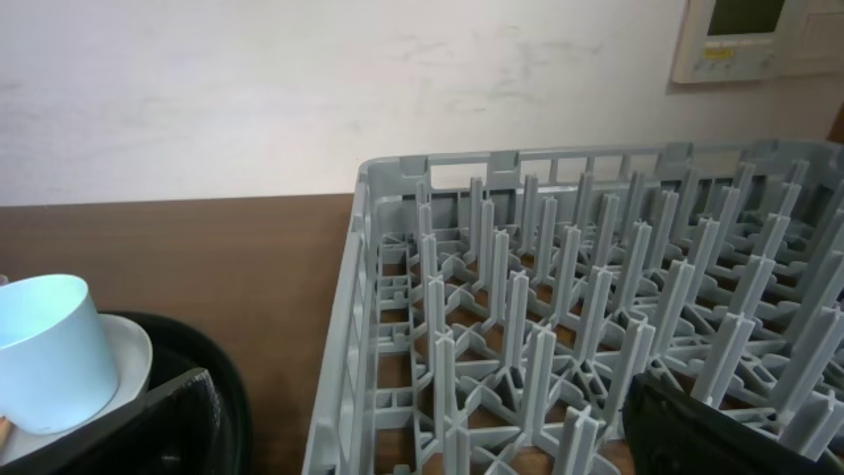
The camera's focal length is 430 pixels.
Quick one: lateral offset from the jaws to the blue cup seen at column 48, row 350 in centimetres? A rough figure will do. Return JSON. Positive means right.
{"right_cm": -22}
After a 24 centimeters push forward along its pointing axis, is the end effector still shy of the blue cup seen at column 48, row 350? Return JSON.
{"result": false}
